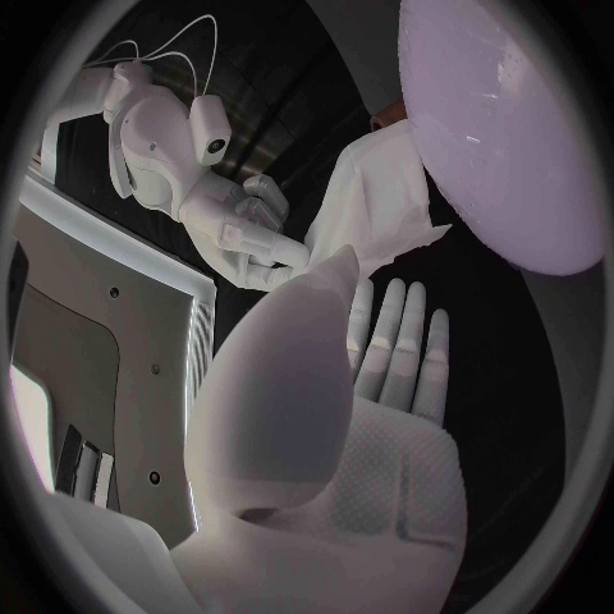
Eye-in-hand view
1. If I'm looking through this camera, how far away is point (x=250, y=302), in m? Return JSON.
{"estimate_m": 1.064}
